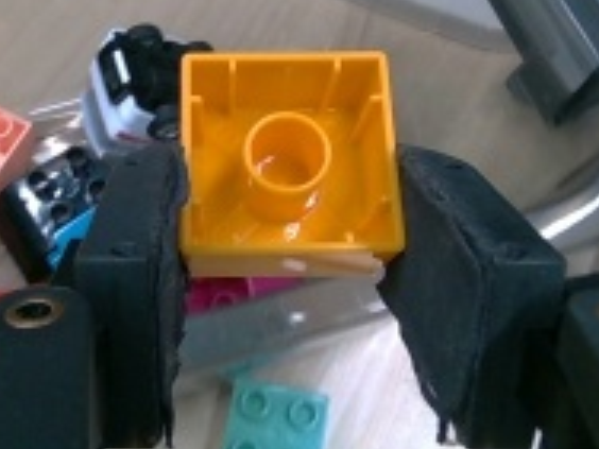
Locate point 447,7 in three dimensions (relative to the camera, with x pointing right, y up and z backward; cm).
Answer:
(6.7, 9.9, -31.5)

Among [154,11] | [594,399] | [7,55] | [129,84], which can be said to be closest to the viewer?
[594,399]

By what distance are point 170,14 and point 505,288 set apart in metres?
0.270

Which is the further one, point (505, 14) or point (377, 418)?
point (377, 418)

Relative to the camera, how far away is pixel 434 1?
1.035 feet

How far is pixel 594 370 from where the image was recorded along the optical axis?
0.217ft

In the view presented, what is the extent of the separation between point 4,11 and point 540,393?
26.7cm

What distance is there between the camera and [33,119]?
28.1cm

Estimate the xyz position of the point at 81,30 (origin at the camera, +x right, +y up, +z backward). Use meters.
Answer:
(-0.100, 0.089, -0.302)

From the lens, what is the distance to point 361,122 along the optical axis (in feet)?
0.355

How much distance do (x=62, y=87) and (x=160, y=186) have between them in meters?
0.224

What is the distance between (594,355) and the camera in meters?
0.067

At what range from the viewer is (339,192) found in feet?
0.352

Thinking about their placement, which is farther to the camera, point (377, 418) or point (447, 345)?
point (377, 418)

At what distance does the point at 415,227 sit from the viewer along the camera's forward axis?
9.3 centimetres

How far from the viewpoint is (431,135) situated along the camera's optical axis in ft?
0.984
